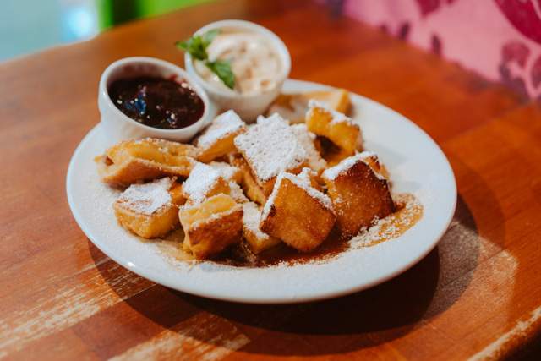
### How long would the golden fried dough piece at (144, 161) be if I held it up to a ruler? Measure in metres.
0.068 meters

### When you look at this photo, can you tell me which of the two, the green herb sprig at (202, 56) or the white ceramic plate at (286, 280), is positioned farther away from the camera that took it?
the green herb sprig

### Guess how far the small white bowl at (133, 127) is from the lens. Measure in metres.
0.633 meters

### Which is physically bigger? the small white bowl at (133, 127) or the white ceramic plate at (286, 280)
the white ceramic plate

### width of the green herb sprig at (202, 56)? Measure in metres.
0.027 meters

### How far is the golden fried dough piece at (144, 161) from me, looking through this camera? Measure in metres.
0.608 meters

